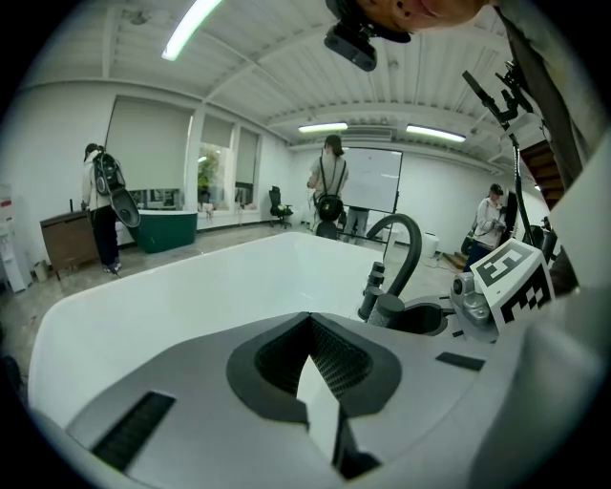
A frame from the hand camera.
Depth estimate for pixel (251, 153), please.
11 feet
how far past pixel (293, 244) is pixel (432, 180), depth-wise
6 feet
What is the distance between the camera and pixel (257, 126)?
10 feet
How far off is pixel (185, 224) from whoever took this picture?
6 feet
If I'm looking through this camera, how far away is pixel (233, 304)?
2 feet
